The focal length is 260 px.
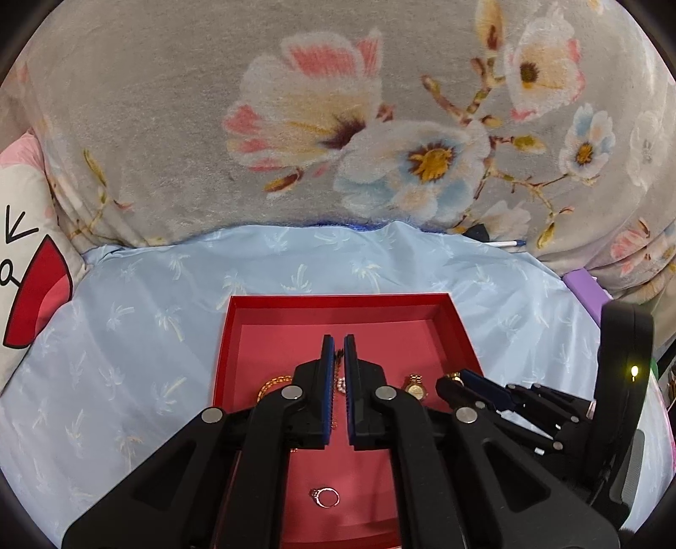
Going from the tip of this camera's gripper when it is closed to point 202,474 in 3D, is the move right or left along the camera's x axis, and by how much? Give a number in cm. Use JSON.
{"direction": "left", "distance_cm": 3.2}

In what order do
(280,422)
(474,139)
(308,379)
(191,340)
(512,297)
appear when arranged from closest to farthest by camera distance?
1. (280,422)
2. (308,379)
3. (191,340)
4. (474,139)
5. (512,297)

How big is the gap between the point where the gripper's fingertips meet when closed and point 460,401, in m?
0.099

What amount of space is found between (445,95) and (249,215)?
1.016ft

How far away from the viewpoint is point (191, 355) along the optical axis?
238 millimetres

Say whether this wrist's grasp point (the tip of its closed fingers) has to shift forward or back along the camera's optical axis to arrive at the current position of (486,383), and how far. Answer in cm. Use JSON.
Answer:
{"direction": "forward", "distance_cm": 3.1}

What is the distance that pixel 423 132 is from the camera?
27.1cm

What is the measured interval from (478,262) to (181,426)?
0.441 m

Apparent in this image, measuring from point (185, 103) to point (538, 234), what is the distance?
0.637 metres

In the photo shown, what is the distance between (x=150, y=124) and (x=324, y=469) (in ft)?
1.348

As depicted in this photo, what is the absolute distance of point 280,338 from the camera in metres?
0.273

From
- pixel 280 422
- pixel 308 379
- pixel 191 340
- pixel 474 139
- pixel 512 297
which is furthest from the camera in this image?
pixel 512 297

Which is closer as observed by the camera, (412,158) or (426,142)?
(426,142)

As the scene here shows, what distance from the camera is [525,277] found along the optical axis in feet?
1.144

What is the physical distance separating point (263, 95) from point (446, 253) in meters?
0.332

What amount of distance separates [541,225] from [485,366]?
13.67 inches

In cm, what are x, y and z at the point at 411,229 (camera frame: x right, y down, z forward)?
(11.1, -6.8, 37.7)

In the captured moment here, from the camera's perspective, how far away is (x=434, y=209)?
386 mm

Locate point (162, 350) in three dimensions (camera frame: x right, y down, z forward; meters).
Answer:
(-0.197, 0.085, 0.232)

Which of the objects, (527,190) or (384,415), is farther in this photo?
(527,190)

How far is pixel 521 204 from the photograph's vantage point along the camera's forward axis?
367 mm

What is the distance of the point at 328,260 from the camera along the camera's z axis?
0.339m

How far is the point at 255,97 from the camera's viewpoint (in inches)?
8.67

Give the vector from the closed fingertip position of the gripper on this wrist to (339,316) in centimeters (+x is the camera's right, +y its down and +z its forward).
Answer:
(0.1, 1.2, 15.4)

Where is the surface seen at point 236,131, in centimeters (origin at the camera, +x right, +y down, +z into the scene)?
(-11.8, -16.5, 25.0)

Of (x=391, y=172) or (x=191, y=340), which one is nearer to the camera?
(x=191, y=340)

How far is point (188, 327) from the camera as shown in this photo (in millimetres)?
257
